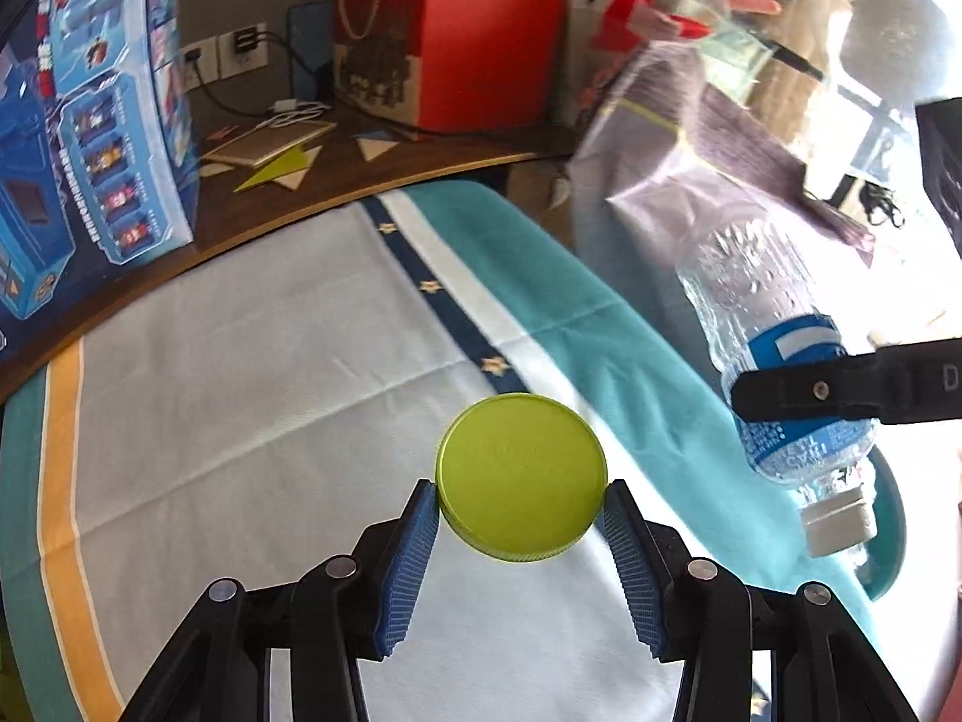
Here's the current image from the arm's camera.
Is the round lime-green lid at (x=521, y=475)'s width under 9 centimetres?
yes
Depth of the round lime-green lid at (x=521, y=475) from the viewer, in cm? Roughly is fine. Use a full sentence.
The estimated depth of the round lime-green lid at (x=521, y=475) from the camera is 12 centimetres.
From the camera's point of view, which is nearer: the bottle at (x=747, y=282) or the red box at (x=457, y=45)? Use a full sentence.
Between the red box at (x=457, y=45) and the bottle at (x=747, y=282), the nearer to the camera turns out to be the bottle.
